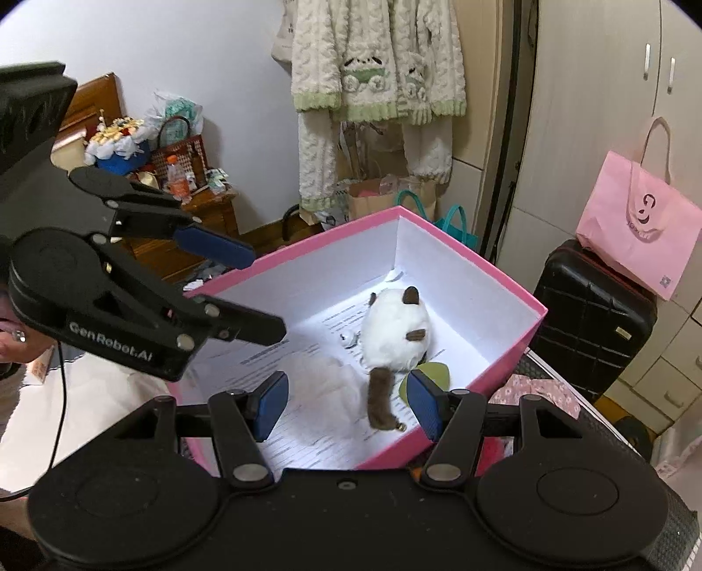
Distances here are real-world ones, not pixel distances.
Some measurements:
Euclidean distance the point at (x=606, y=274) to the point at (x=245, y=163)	142cm
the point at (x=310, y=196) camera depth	97cm
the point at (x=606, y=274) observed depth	63cm
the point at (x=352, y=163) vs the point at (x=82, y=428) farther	the point at (x=352, y=163)
